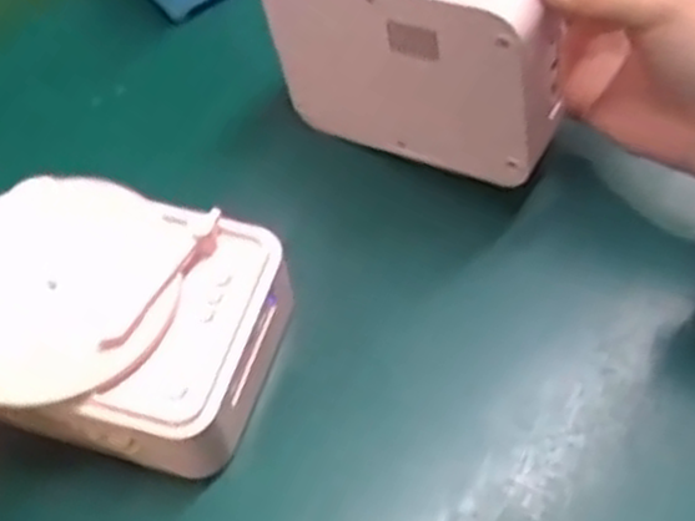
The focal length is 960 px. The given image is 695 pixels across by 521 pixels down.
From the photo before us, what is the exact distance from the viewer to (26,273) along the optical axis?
383 mm

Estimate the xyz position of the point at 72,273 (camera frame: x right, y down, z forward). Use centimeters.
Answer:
(-11.0, 0.5, 38.5)

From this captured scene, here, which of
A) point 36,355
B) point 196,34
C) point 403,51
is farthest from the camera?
point 196,34

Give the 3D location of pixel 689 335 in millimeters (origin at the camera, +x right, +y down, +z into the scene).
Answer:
(147, 32, 407)

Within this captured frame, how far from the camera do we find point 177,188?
674 mm

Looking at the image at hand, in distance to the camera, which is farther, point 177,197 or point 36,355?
point 177,197

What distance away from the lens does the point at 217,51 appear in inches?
22.75

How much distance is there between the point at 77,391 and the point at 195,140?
309 mm

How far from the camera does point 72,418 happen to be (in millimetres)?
363

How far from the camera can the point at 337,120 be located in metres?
0.46

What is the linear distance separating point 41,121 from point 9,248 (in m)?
0.30

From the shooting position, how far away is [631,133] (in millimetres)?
408

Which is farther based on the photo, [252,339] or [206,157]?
[206,157]

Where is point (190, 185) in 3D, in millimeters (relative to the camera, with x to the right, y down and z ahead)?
(-110, -53, 670)

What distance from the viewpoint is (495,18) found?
0.36m

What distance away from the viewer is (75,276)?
38.4 cm

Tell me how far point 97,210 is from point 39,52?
273 mm

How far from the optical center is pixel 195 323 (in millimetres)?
378

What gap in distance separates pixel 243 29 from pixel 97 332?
0.832ft

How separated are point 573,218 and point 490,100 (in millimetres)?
87

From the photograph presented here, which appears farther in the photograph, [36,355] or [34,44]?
[34,44]

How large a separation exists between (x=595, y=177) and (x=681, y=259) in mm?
57

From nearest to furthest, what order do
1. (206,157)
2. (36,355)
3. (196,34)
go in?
1. (36,355)
2. (196,34)
3. (206,157)
